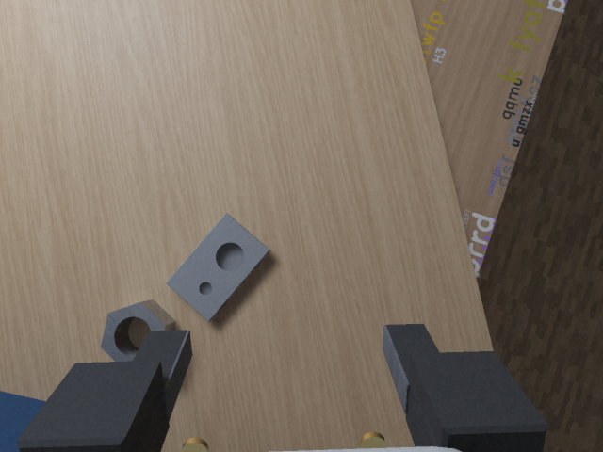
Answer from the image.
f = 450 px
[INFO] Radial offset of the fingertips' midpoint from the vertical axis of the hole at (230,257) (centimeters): 6.0
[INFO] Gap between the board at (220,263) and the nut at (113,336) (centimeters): 1.6
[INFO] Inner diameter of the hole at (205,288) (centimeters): 0.9
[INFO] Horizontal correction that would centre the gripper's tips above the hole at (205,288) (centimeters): 6.9
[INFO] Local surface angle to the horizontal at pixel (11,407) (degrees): 90
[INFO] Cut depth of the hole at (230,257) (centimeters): 0.6
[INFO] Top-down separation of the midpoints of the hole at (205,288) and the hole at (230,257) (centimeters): 2.6
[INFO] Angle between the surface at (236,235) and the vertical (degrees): 90
